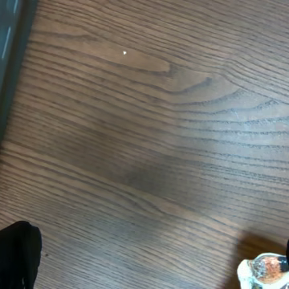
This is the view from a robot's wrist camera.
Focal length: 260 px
Prompt: does the gripper need to shift right to line up with the bag located at (266, 271)
(Y/N)
Response: Y

Prompt: From the fingertips, how far forward (along the gripper axis) is the bag located at (266, 271) (centimetres)?
Response: roughly 9.5 centimetres

Prompt: In the gripper's own coordinates, how far up or down is the bag located at (266, 271) from its approach axis (centimetres)?
Response: down by 14.1 centimetres

